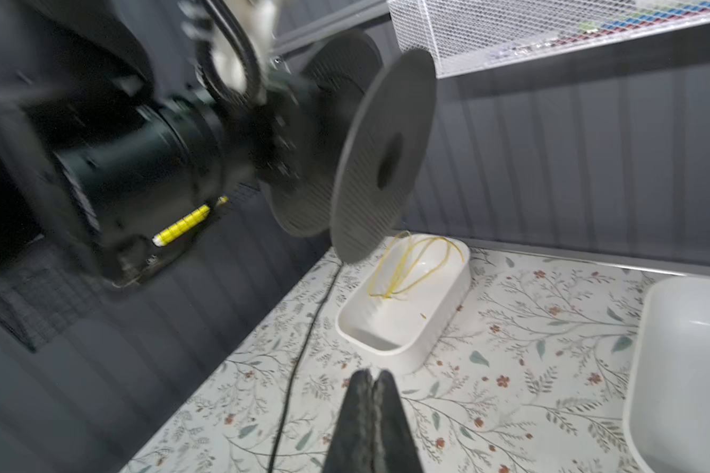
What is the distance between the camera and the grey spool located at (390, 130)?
roughly 30.3 cm

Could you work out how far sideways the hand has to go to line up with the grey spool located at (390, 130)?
right 1.7 cm

